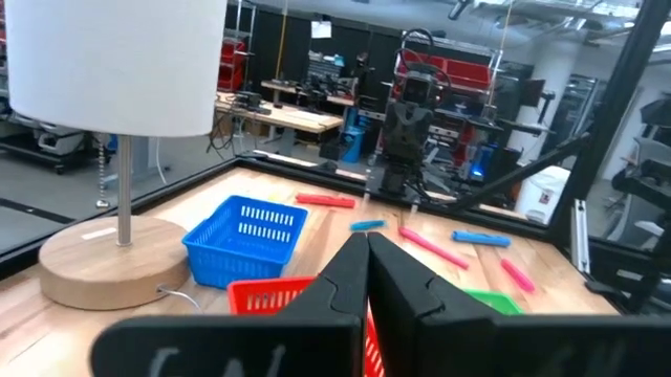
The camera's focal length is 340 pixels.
<question>For the red basket at 259,296, give the up-or-down offset from the gripper's boresight in the wrist image.</question>
<answer>14.2 cm down</answer>
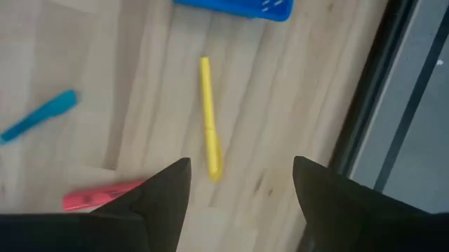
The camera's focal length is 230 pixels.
<question>For the pink plastic marker at 80,199, give the up-or-down offset from the gripper's boresight in the wrist image.</question>
<answer>9.9 cm down</answer>
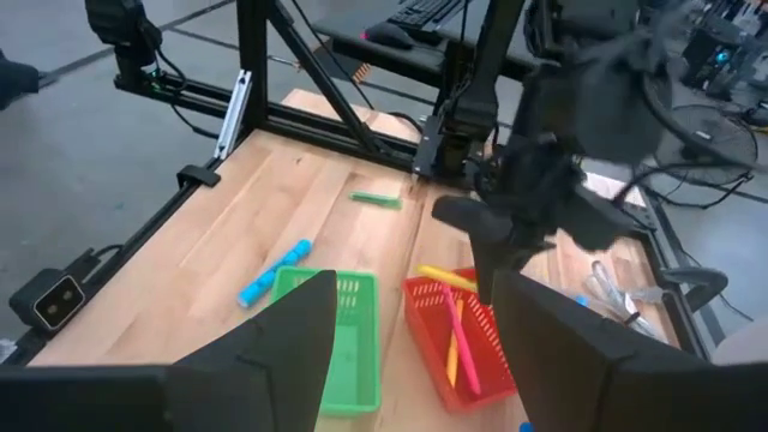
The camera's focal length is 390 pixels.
<question>For the red basket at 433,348, give the up-or-down offset from the gripper's boresight in the wrist image.</question>
<answer>21.0 cm down</answer>
